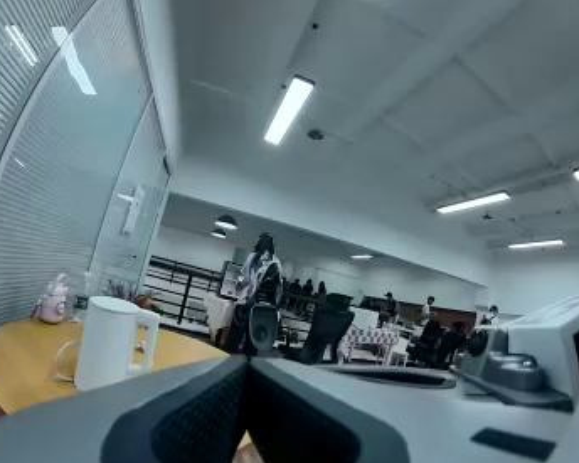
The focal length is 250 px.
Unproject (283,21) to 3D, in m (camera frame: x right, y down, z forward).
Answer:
(0.015, -2.189, 2.211)

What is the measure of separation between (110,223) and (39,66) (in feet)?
4.42

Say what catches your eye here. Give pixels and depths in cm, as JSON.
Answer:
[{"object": "kettle", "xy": [111, 339], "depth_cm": 48.9}]

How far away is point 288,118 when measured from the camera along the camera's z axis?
8.496ft

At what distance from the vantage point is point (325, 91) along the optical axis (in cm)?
319.0

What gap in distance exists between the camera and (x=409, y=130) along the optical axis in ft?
11.71

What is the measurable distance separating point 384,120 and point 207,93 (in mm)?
2635

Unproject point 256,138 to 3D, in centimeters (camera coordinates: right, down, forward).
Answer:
(-54.9, -164.0, 428.8)

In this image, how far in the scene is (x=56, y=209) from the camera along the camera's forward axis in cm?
90.0

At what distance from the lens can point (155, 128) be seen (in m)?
2.13

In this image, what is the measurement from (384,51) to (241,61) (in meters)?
1.70

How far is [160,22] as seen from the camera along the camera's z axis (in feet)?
4.41

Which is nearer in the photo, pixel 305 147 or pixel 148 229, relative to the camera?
pixel 148 229

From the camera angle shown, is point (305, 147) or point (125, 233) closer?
point (125, 233)

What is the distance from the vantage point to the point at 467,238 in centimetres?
582.6

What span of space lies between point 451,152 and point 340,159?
190.0 centimetres

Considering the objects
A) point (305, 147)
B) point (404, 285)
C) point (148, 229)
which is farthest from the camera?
point (404, 285)

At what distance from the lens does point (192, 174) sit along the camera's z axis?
12.623ft
